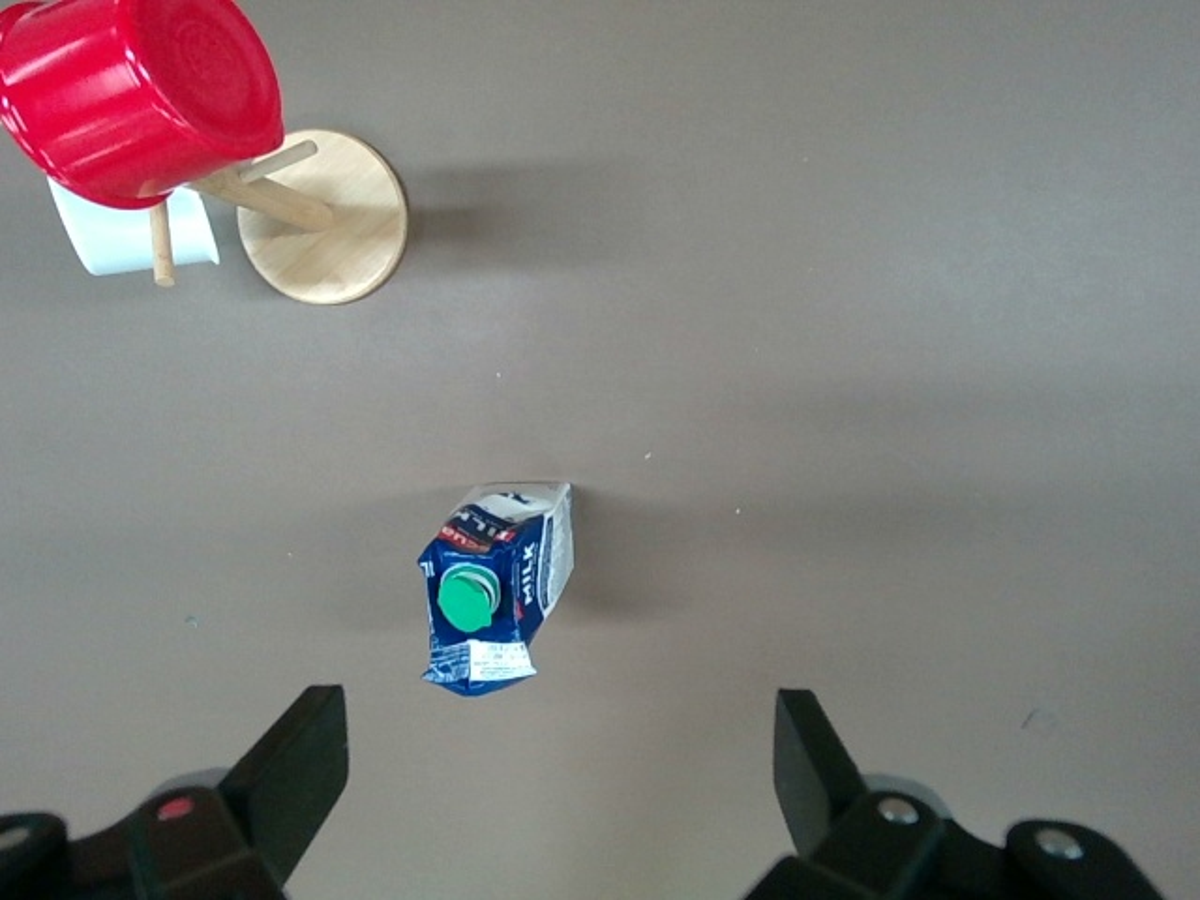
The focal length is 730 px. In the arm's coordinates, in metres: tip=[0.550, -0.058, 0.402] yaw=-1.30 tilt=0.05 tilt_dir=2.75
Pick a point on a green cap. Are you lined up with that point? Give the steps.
Green cap: at (469, 595)
Spot straight below the gripper: (609, 470)
Error right in the image ≈ -0.071 m
Error up in the image ≈ -0.037 m
Image right, in the arm's axes = (cos(yaw), sin(yaw)) = (cos(-1.30), sin(-1.30)) = (0.267, -0.964)
Image up, in the arm's axes = (-sin(yaw), cos(yaw)) = (0.964, 0.267)
Move = error right × image right + error up × image up = -0.071 × (0.267, -0.964) + (-0.037) × (0.964, 0.267) = (-0.055, 0.059) m
Goal = tip + move = (0.550, -0.058) + (-0.055, 0.059) = (0.495, 0.001) m
Distance to move = √((-0.055)² + 0.059²) = 0.081 m
Lined up (within 0.02 m)? 0.081 ≥ 0.02, so no
